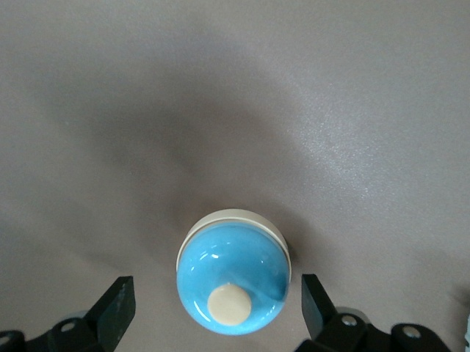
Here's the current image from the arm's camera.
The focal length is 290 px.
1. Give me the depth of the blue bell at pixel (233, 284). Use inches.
It's 4.9 in away.
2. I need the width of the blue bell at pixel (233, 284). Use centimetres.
About 5.6 cm.
